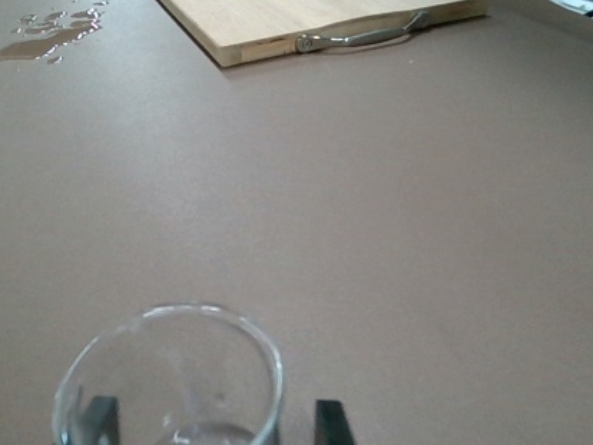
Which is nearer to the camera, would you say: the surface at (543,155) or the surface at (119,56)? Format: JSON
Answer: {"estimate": "surface at (543,155)"}
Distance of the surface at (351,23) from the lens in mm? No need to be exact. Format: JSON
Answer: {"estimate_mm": 438}
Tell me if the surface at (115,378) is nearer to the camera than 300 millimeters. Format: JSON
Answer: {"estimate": true}
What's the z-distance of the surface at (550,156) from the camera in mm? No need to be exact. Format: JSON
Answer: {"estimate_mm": 295}
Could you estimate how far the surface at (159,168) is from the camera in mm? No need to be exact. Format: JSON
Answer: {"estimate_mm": 300}
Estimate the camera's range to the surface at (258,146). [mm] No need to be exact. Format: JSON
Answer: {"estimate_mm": 315}
